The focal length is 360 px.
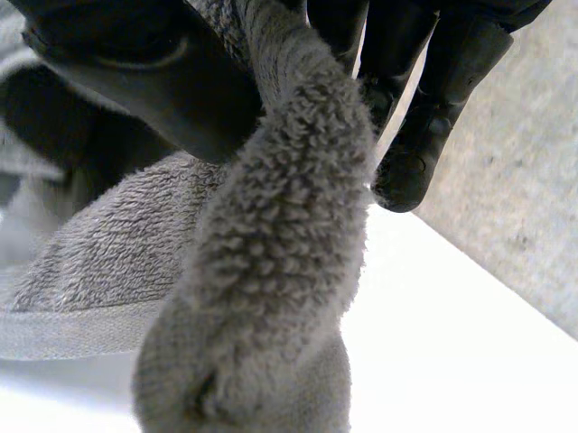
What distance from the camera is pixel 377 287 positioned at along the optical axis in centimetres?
40.6

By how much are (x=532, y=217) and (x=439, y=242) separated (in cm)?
13.8

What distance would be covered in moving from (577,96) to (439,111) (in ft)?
1.732

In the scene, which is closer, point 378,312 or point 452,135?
point 378,312

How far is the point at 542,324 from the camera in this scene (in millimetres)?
510

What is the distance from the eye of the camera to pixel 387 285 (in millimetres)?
418

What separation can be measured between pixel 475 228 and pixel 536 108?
0.660 feet

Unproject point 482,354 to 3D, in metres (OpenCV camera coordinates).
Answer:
(0.213, 0.153, 0.381)

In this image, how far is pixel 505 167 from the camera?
1.814 ft

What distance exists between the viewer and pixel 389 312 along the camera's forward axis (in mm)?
377

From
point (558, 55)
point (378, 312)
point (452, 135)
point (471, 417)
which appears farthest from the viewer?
point (452, 135)

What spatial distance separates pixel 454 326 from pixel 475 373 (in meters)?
0.064

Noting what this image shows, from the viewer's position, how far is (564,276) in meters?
0.515

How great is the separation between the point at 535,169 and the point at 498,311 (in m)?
0.221

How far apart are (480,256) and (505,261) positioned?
3.7cm

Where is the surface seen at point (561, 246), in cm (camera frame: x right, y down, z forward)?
(40.2, 4.9, 51.4)

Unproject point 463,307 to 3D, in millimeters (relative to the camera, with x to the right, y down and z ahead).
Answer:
(228, 120, 453)

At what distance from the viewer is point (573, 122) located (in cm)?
49.1

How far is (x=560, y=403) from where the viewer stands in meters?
0.369

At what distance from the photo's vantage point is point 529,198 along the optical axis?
53.5cm

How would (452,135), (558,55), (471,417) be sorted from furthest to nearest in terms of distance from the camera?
(452,135) → (558,55) → (471,417)

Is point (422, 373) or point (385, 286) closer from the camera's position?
point (422, 373)

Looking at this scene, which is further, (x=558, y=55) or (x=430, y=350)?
(x=558, y=55)
